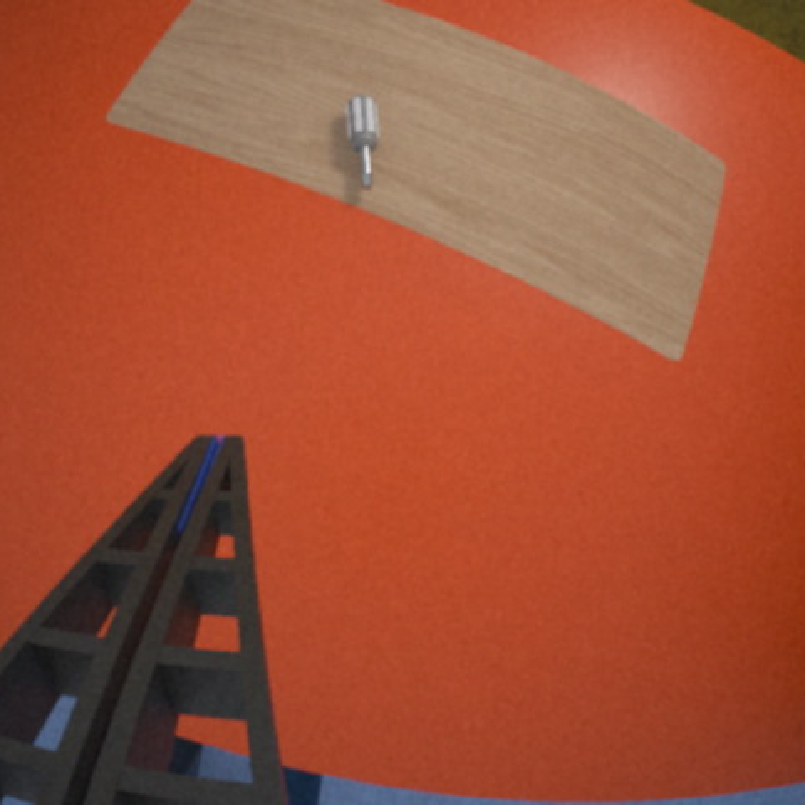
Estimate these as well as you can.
Aligning the claw with the screwdriver at x=363, y=135 in the gripper's own frame takes 3.3 cm to the right and 5.8 cm up.
Pixel x=683, y=398 sits 37.6 cm from the gripper's fingertips.
Reaching pixel x=664, y=571 means the fingers travel 26.0 cm to the right, 22.2 cm down and 16.1 cm forward.
Pixel x=453, y=181 is positioned to the gripper's right.
From the wrist cam's viewpoint, getting the tool on pixel x=453, y=181 means going up.
